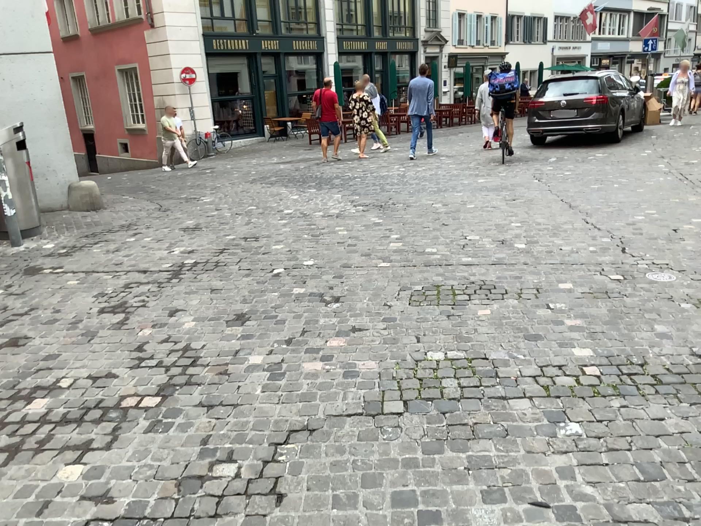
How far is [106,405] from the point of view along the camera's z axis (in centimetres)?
290

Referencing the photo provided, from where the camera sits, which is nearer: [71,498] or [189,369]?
[71,498]

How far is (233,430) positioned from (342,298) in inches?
63.4

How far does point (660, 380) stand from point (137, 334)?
9.78ft

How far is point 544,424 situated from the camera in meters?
2.46

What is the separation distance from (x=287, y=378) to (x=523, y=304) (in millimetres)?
1641

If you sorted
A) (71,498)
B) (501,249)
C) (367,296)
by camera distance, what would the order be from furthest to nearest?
1. (501,249)
2. (367,296)
3. (71,498)

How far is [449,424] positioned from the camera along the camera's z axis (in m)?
2.52

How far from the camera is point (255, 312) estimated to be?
3.94 meters

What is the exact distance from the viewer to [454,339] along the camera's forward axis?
3.32m

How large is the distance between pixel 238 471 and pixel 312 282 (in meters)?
2.23

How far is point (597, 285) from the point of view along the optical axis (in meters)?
3.98

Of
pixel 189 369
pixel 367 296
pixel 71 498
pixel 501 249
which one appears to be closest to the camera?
pixel 71 498

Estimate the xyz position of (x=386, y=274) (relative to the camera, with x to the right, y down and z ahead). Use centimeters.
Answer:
(32, 8, 450)

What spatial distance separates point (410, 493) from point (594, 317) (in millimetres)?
1889

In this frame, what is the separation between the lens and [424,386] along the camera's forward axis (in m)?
2.85

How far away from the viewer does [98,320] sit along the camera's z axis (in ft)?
13.1

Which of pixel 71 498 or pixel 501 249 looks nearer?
pixel 71 498

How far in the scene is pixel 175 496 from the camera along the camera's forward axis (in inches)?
87.3

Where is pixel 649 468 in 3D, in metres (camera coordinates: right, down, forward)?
(1.13, 0.76, 2.15)

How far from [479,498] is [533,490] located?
0.67 feet

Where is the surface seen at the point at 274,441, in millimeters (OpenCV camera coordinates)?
(-305, 766, 2508)
